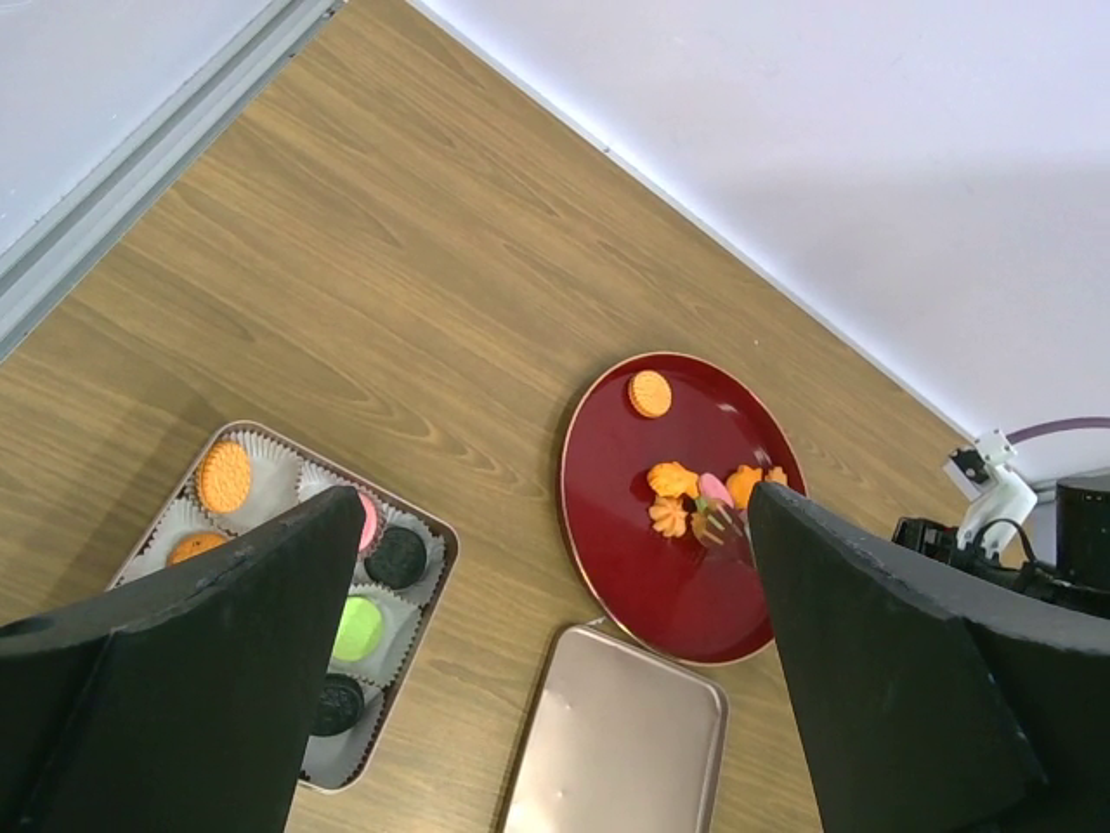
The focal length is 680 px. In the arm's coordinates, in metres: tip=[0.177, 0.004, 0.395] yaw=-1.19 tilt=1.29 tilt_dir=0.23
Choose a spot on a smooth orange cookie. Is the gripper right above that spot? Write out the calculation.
Smooth orange cookie: at (226, 469)
Going straight down, the gripper lands at: (301, 626)
Offset right in the image: about -0.064 m
Offset up in the image: about 0.095 m
Image right, in the arm's axes = (cos(yaw), sin(yaw)) = (cos(-1.19), sin(-1.19)) = (0.372, -0.928)
Image up, in the arm's axes = (-sin(yaw), cos(yaw)) = (0.928, 0.372)
Move = offset right * image right + offset up * image up = -0.064 * (0.372, -0.928) + 0.095 * (0.928, 0.372) = (0.064, 0.095) m
Target = tip + move = (0.177, 0.004) + (0.064, 0.095) = (0.241, 0.099) m
Length of the move = sqrt(0.064^2 + 0.095^2) = 0.115 m
Lined up (within 0.02 m)? 0.115 >= 0.02, so no
